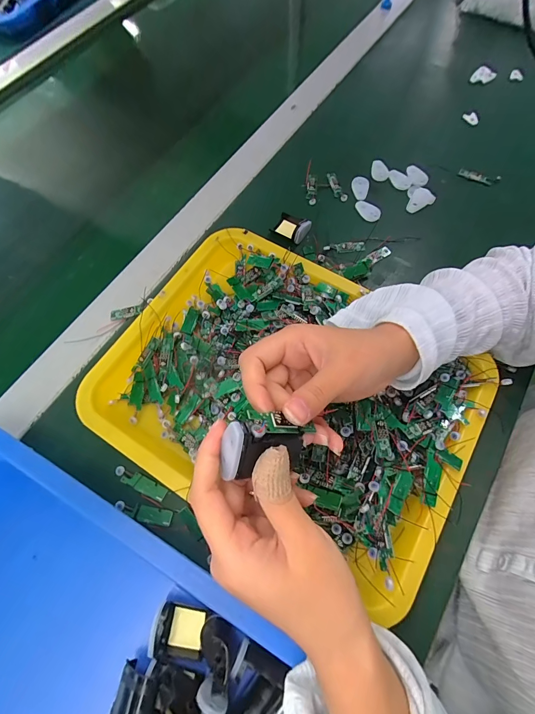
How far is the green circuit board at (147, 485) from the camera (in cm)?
30.2
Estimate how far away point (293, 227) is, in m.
0.40
